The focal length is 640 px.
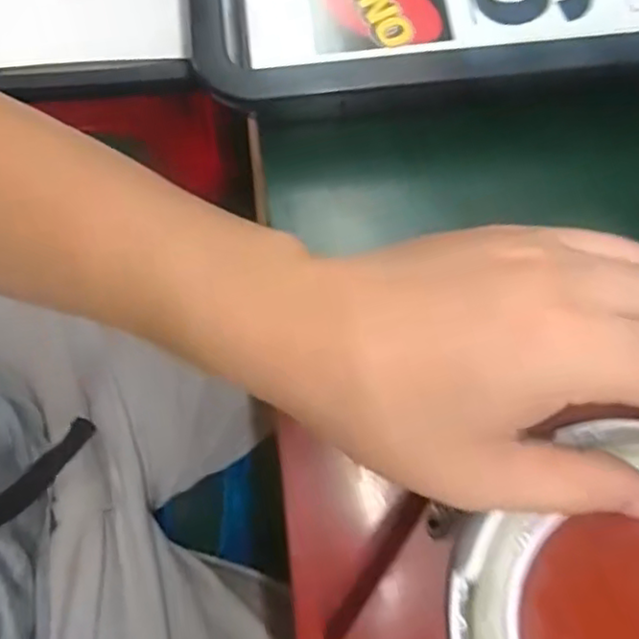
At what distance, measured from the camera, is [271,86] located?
0.273 m

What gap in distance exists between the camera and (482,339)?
0.627 feet

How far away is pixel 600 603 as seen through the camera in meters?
0.256

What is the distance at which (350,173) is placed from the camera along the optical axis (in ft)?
1.298

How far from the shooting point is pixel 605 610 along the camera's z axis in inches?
10.09

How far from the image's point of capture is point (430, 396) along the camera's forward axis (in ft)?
0.645

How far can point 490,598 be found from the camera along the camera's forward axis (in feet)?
0.805

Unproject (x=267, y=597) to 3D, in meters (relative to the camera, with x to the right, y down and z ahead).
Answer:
(-0.042, 0.211, 0.564)

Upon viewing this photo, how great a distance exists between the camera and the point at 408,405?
0.652 feet

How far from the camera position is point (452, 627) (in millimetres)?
251
